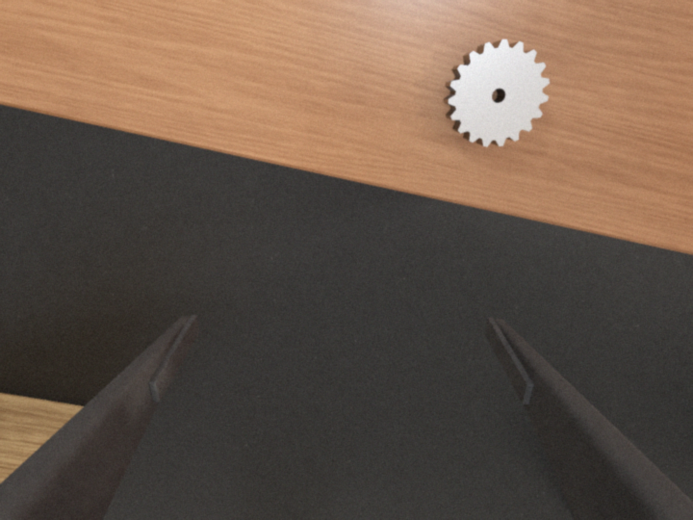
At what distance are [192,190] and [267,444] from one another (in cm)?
98.4

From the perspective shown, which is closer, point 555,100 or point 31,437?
point 555,100

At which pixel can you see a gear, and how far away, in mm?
(509, 100), 211 mm

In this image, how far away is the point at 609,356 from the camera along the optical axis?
1.416m

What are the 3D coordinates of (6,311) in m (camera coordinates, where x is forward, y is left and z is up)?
(1.353, 1.110, -0.168)

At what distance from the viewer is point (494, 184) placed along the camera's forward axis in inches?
9.46

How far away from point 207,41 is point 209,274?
115.8cm

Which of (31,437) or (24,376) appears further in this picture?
(24,376)

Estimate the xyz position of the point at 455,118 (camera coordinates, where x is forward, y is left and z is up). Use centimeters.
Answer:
(21.4, -5.6, 7.3)

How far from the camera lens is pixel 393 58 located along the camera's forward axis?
0.706ft

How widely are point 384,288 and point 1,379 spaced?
138.1cm

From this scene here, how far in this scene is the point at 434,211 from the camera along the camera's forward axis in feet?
4.007

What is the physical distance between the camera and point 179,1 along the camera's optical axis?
0.206 meters

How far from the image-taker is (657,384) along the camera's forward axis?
4.792ft

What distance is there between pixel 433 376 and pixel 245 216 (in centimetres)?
83.4

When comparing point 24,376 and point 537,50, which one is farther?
point 24,376

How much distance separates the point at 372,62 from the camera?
21.6 centimetres

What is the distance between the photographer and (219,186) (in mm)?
1194
